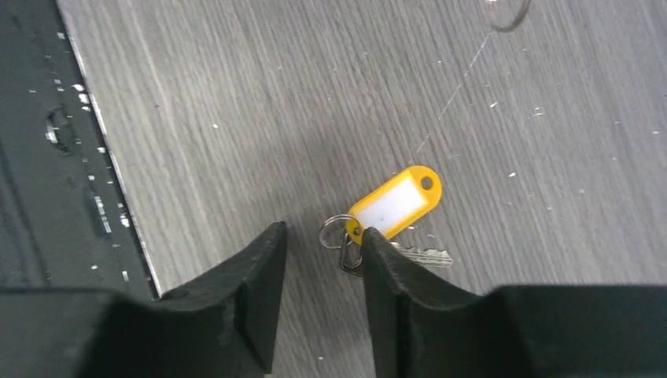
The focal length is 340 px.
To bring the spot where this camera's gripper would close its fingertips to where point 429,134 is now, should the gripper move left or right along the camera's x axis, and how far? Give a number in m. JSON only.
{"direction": "right", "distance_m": 0.050}

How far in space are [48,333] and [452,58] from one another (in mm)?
173

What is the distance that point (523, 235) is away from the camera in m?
0.163

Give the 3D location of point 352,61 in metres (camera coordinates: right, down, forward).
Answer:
(0.011, -0.061, 0.157)

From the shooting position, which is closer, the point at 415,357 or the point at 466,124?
the point at 415,357

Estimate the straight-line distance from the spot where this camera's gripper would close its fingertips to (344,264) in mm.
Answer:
19

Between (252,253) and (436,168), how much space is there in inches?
3.76

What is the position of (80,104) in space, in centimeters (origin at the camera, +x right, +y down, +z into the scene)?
(-10.9, -3.9, 14.7)

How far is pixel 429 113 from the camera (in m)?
0.160

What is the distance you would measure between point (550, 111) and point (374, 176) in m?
0.093

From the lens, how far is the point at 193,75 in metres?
0.151

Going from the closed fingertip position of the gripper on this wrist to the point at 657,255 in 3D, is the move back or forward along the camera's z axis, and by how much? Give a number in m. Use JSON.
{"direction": "forward", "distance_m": 0.019}

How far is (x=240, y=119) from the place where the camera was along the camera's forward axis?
0.501ft

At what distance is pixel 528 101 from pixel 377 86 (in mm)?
75

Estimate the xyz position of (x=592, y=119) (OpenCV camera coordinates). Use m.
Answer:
(0.130, -0.037, 0.166)

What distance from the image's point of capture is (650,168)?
0.169 m

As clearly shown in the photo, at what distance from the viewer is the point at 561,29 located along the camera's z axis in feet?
0.543

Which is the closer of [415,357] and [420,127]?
[415,357]

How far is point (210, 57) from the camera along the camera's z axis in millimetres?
152

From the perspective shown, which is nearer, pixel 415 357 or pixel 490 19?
pixel 415 357

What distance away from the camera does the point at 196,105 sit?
5.95 inches

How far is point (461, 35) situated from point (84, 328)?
179mm

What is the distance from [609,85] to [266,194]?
0.579 ft

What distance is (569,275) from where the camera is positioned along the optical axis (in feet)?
0.540

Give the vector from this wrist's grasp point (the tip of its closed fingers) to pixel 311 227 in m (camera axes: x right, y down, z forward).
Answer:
(-0.005, -0.003, 0.005)
